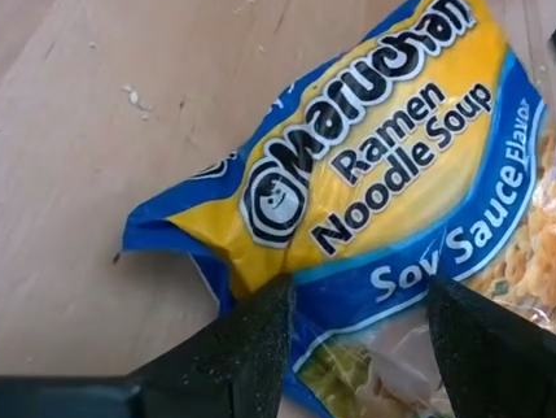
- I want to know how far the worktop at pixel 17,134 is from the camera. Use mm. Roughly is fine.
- The camera is 75 mm from the worktop at pixel 17,134.
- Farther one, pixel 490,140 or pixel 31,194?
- It's pixel 490,140.
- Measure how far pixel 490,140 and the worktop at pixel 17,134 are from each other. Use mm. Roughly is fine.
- It's about 108 mm.
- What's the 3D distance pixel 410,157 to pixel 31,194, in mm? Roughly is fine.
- That's roughly 81 mm.
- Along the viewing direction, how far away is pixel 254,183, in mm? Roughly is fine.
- 96 mm or so.
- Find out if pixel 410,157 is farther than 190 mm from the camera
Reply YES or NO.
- NO
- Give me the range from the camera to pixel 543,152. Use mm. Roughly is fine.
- Looks like 116 mm.
